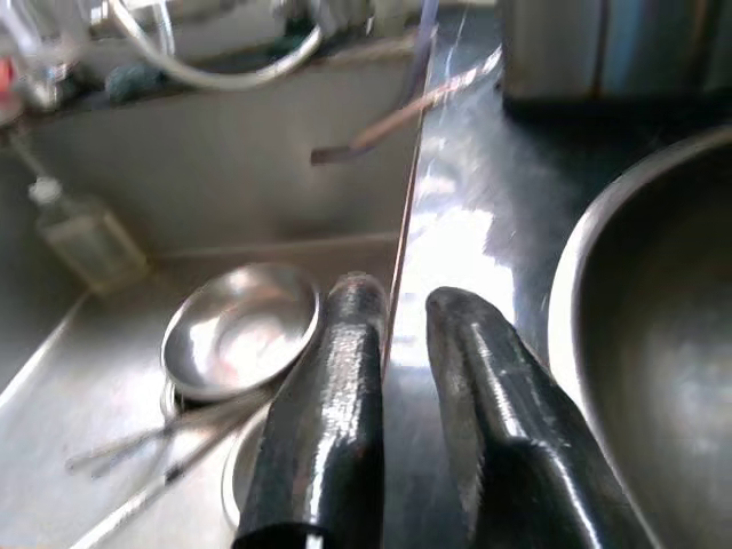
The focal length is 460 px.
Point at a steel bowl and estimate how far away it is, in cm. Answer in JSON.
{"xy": [247, 323], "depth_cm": 53.7}
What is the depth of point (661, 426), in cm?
11.4
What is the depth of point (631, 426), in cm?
11.4
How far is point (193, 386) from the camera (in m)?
0.459
